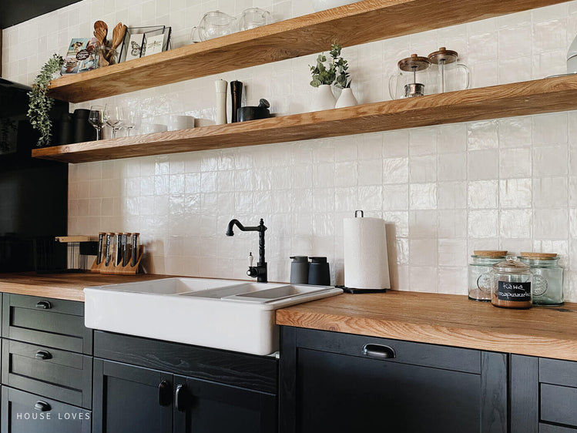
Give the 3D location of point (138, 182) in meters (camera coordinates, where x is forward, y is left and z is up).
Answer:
(2.77, 0.87, 0.20)

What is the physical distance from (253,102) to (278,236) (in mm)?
680

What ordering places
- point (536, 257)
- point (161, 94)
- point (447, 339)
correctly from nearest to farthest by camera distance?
point (447, 339) < point (536, 257) < point (161, 94)

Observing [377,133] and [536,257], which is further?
[377,133]

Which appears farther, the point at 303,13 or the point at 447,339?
the point at 303,13

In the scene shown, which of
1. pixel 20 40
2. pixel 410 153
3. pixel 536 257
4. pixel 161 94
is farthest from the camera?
pixel 20 40

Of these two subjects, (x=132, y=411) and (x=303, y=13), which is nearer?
(x=132, y=411)

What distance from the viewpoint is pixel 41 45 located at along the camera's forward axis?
10.6 ft

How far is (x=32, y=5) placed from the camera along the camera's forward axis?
3105 mm

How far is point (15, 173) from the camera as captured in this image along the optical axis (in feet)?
9.30

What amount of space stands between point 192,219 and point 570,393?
6.33 feet

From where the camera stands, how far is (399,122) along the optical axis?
6.08 feet

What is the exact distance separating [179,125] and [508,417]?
76.4 inches

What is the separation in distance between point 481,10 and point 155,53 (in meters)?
1.55

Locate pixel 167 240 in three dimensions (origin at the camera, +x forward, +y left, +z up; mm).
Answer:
(2651, 671, -134)

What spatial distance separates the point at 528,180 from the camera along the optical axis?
5.62 ft

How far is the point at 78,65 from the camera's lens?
2.80 metres

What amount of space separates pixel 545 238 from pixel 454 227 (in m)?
0.32

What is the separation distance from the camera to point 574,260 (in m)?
1.63

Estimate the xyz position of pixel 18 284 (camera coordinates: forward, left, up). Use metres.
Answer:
(2.26, 1.27, -0.32)

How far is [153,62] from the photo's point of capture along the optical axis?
2.30 m

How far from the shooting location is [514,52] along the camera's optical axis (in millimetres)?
1749

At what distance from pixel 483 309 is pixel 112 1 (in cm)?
272
